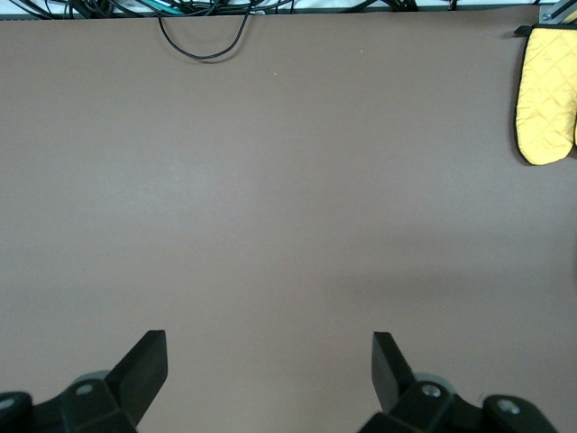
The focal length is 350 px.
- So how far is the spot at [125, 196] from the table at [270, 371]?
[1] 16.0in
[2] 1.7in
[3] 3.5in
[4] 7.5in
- 1
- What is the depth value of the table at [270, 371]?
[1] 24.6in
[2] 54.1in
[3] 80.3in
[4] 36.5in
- 1
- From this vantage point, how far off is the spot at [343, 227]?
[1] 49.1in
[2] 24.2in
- 2
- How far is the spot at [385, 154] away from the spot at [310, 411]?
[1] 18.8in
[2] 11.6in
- 1
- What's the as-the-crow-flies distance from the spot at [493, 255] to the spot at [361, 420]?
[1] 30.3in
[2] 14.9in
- 2
